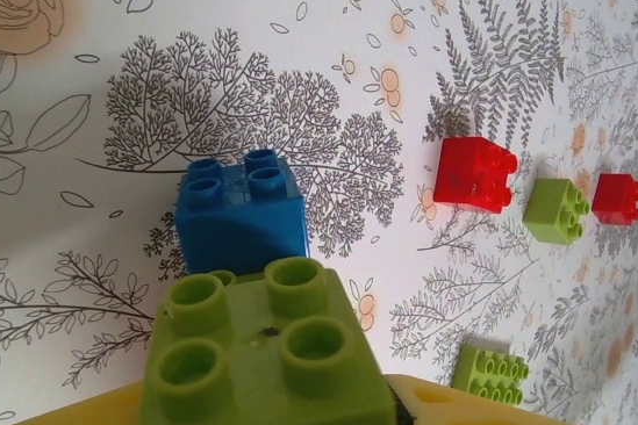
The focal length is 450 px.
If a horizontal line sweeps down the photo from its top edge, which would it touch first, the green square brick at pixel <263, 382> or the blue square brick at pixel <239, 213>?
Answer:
the blue square brick
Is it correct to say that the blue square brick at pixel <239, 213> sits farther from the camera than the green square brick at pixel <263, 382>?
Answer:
yes
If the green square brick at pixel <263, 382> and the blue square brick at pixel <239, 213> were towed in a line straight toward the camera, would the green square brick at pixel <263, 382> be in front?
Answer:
yes
